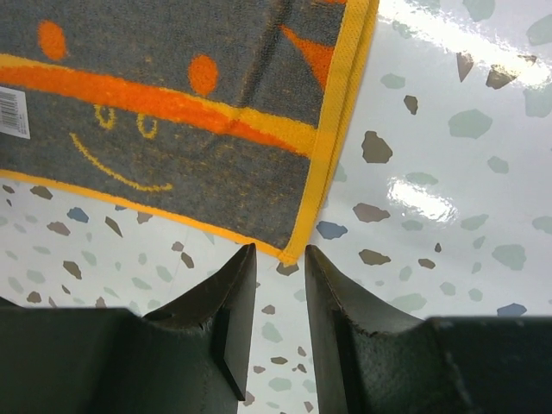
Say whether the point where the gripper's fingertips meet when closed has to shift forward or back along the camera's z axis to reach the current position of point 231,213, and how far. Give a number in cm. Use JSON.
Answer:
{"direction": "forward", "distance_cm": 6.8}

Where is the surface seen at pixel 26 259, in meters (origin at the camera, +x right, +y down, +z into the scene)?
(-0.223, 0.041, 0.291)

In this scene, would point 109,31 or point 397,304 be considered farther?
point 397,304

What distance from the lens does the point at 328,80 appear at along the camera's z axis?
0.17 metres

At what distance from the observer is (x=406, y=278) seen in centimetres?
21.3

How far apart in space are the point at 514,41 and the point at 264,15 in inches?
4.57

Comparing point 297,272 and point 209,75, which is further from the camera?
point 297,272

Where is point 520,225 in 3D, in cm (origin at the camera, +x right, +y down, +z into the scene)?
(13.0, 0.7, 18.4)

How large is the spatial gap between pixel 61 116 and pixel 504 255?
0.28 m

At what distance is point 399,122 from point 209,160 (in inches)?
4.36

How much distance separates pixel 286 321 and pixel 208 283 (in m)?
0.17

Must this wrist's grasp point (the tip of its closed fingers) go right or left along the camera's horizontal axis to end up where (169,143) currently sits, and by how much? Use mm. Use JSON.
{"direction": "left", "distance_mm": 68}

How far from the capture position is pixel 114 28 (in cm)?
18.3

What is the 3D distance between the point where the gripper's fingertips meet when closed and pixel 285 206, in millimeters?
62

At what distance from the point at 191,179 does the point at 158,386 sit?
181 millimetres

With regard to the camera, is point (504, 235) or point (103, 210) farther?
point (103, 210)

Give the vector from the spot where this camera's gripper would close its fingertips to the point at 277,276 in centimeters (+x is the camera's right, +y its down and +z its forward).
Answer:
(-0.2, 2.7, 8.7)

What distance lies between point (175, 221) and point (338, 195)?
112 millimetres

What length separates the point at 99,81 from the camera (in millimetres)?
198

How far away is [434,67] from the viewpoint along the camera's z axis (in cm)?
16.2

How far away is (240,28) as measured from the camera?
16.9cm

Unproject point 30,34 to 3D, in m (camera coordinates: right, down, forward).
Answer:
(-0.147, -0.104, 0.196)

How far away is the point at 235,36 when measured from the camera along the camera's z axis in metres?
0.17

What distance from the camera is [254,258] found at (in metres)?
0.13

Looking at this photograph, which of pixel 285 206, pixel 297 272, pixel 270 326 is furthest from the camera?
pixel 270 326

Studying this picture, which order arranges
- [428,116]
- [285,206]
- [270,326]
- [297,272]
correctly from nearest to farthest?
[428,116]
[285,206]
[297,272]
[270,326]

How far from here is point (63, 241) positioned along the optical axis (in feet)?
0.89
